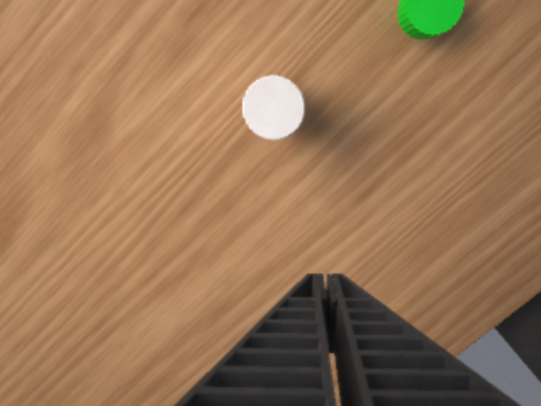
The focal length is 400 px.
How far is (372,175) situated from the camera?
1.028 feet

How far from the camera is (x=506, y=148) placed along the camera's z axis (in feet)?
0.987

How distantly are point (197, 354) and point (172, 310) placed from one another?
48 millimetres

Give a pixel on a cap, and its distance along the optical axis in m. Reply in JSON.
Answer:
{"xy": [431, 5], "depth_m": 0.256}

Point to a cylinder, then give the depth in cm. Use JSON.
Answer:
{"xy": [273, 107], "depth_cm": 22.5}

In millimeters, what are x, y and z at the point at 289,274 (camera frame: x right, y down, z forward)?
(17, 60, 340)

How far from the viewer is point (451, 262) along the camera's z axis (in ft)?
1.077

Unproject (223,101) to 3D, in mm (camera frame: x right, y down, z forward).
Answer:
(-36, -78, 306)

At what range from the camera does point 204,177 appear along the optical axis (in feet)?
1.059

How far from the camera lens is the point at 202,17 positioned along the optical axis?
0.955 feet

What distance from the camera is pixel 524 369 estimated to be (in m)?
1.175

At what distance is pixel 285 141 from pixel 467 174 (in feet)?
0.479

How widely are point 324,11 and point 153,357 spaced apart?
32.5 centimetres

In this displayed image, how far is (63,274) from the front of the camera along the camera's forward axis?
0.353 m

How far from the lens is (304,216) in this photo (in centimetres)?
32.6
